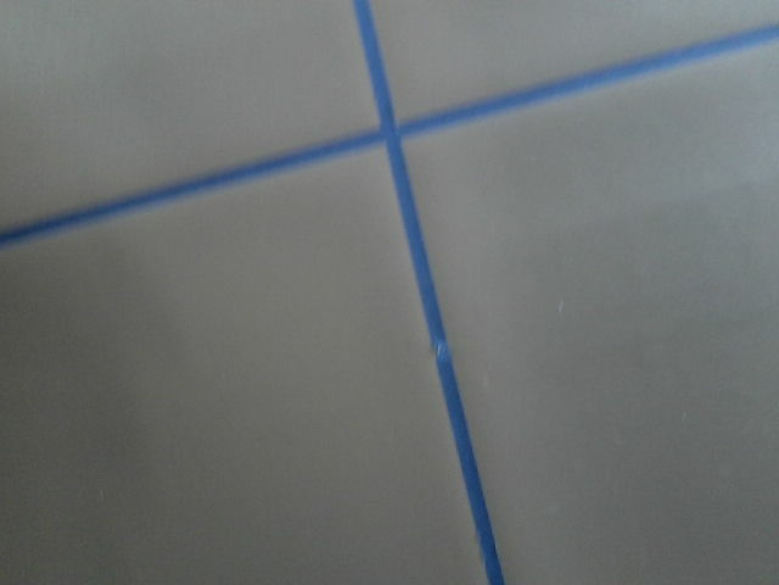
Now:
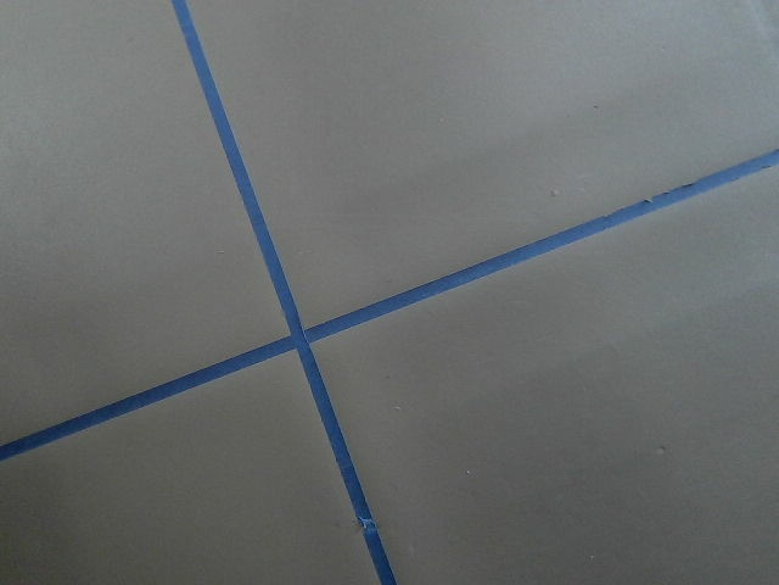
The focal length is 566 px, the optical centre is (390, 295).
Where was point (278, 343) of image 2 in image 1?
[366, 137]
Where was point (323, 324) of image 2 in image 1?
[419, 122]
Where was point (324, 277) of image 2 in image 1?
[426, 65]
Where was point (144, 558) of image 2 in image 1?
[197, 353]
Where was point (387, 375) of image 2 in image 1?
[485, 189]
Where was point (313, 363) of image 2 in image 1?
[402, 165]
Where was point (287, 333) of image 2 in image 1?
[377, 126]
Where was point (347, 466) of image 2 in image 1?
[427, 284]
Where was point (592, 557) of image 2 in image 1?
[685, 416]
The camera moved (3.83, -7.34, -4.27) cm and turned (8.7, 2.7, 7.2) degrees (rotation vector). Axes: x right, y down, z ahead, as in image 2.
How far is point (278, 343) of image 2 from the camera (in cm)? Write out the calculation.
In image 1: (366, 137)
Lens distortion: small
With the camera's turn undone = (366, 137) rotated by (-8.7, -2.7, -7.2) degrees = (326, 232)
Shift in y = 232 - 343 = -111 px
Pixels from centre = 232 - 295 = -63 px
Depth = (focal length * move down - pixels from centre * move ahead) / shift = (566 * (-7.34) - (-63) * (-4.27)) / (-111) = (-4154.44 - 269.01) / (-111) = -4423.45 / (-111) = 39.9 cm
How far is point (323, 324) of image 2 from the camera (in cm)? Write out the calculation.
In image 1: (419, 122)
Lens distortion: small
With the camera's turn undone = (419, 122) rotated by (-8.7, -2.7, -7.2) degrees = (376, 212)
Shift in y = 212 - 324 = -112 px
Pixels from centre = 212 - 295 = -83 px
Depth = (focal length * move down - pixels from centre * move ahead) / shift = (566 * (-7.34) - (-83) * (-4.27)) / (-112) = (-4154.44 - 354.41) / (-112) = -4508.85 / (-112) = 40.3 cm
